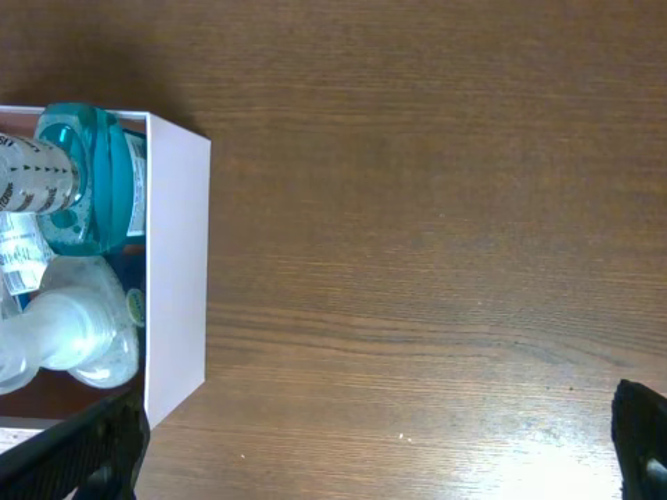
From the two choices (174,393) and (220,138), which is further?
(220,138)

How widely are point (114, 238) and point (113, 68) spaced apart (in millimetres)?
182

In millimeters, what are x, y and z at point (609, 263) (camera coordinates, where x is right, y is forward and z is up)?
(209, 327, -10)

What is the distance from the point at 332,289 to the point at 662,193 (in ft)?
0.85

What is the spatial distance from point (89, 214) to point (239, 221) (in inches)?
5.38

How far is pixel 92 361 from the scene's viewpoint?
245 mm

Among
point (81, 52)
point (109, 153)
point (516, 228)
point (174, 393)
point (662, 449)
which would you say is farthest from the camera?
point (81, 52)

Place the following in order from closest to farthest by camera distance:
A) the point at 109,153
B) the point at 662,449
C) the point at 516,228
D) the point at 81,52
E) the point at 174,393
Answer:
1. the point at 662,449
2. the point at 109,153
3. the point at 174,393
4. the point at 516,228
5. the point at 81,52

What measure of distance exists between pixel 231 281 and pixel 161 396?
10.1cm

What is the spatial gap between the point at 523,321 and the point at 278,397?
20.1 cm

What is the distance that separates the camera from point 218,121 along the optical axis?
35.1 centimetres

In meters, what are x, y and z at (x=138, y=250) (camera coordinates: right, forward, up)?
(-0.121, 0.288, 0.000)

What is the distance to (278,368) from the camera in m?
0.36

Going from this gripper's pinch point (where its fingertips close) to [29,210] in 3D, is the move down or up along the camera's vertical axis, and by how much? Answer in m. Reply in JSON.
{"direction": "up", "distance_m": 0.051}

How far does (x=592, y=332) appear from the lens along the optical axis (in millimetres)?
332

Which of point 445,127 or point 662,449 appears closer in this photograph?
point 662,449

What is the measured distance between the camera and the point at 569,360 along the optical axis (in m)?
0.34

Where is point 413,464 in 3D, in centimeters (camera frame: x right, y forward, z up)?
(6.4, 35.5, -17.1)

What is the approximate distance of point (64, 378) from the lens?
0.38 metres

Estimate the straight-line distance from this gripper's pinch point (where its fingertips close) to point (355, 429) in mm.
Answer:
285

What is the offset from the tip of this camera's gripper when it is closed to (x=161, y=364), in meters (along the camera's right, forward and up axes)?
(-0.111, 0.190, -0.036)

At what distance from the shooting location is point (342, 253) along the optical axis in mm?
348

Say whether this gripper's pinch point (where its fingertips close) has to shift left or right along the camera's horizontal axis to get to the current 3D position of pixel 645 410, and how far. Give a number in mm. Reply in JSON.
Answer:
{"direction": "right", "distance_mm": 52}

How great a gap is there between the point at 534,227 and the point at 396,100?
0.14 m

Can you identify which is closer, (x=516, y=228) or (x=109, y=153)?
(x=109, y=153)

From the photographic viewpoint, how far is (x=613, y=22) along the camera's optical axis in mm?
315

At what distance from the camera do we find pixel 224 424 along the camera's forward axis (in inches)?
14.51
